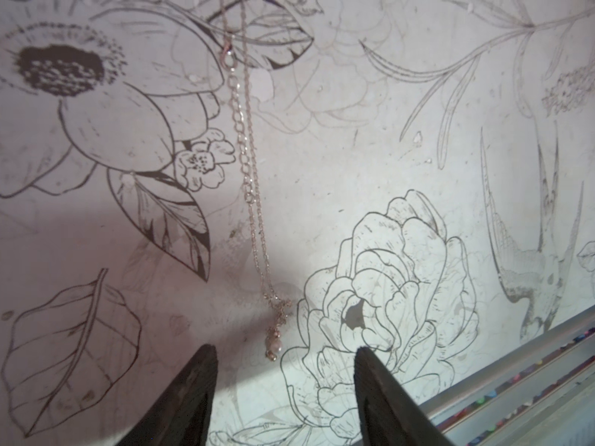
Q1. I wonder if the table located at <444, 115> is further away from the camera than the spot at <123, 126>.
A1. Yes.

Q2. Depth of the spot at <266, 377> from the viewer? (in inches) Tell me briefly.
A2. In camera coordinates, the spot at <266, 377> has a depth of 4.7 in.

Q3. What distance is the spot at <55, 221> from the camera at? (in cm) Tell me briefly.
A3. Along the camera's viewing axis, the spot at <55, 221> is 8.1 cm out.

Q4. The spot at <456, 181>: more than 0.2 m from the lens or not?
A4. No.

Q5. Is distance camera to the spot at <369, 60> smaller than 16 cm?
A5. Yes.

